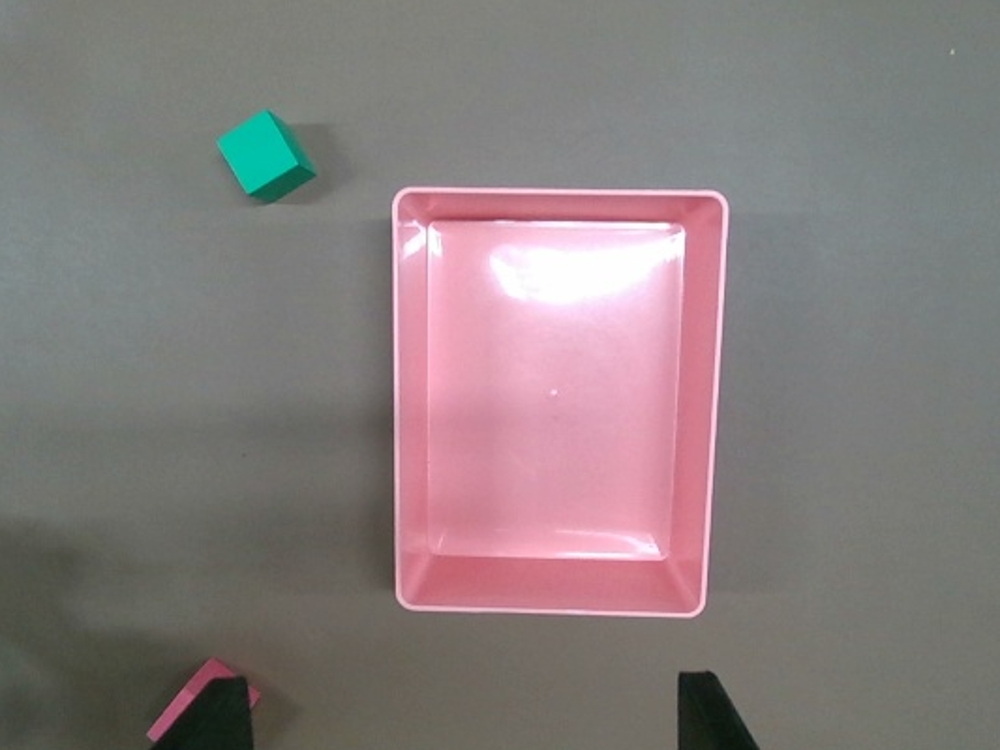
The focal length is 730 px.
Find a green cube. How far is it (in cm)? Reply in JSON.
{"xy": [265, 154], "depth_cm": 56.1}
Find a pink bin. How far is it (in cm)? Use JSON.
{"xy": [560, 312], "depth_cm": 62.5}
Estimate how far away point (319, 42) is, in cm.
59.6
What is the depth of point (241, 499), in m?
0.662
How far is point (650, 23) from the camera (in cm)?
58.4
